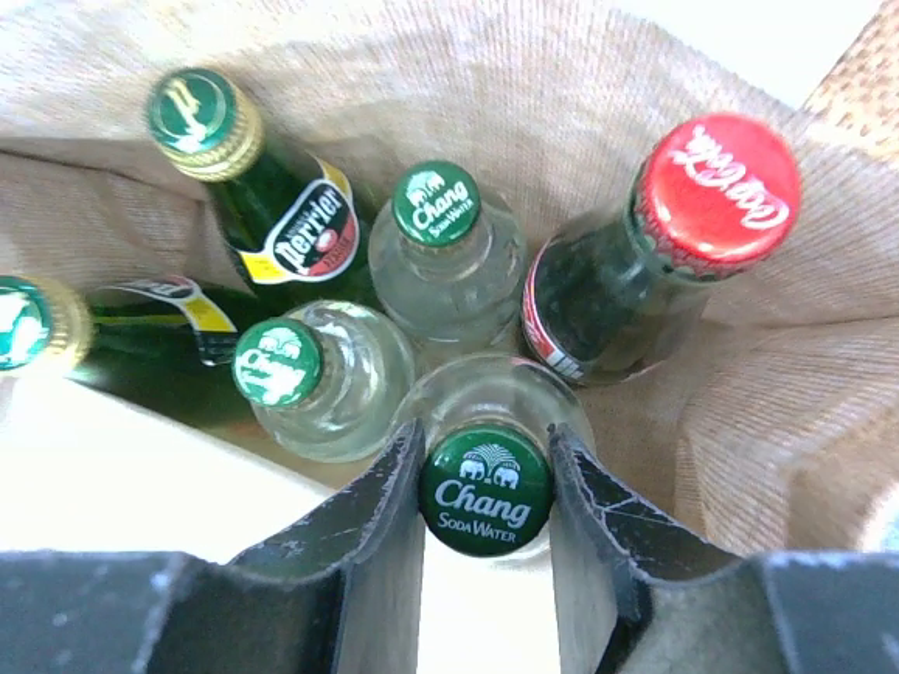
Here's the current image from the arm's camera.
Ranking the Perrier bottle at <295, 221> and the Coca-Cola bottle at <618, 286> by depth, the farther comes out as the Perrier bottle.
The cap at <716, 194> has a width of 27 mm.
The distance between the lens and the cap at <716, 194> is 105 mm.
